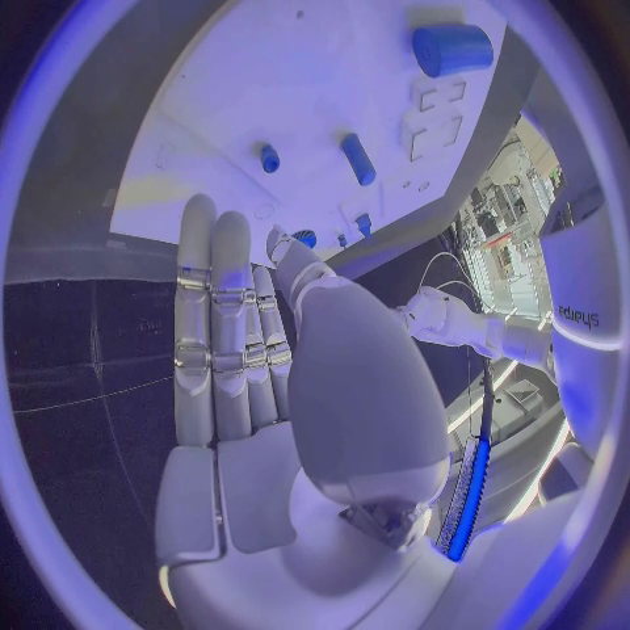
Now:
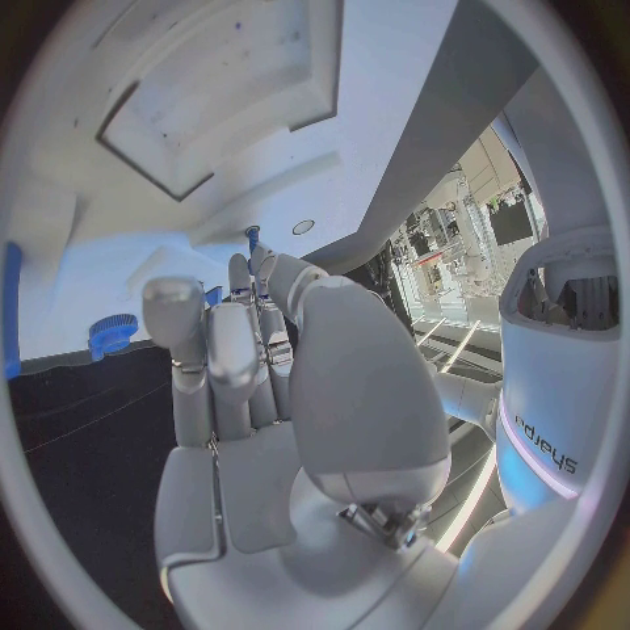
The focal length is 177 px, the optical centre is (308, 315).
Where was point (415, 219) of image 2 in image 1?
[481, 197]
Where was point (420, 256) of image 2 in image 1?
[489, 237]
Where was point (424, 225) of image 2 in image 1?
[491, 203]
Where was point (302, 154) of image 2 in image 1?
[435, 151]
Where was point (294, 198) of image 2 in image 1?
[425, 170]
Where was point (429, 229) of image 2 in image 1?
[496, 207]
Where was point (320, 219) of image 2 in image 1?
[429, 184]
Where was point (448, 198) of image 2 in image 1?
[511, 172]
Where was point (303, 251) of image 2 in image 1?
[414, 207]
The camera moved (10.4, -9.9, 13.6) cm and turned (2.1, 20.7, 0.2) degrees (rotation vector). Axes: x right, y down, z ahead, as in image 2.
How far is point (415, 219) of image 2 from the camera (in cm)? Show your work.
Match in image 1: (481, 197)
Lens distortion: too large to triangulate
Depth ~ 268.2 cm
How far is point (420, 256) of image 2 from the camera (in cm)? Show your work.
Match in image 1: (489, 237)
Lens distortion: too large to triangulate
Depth ~ 282.3 cm
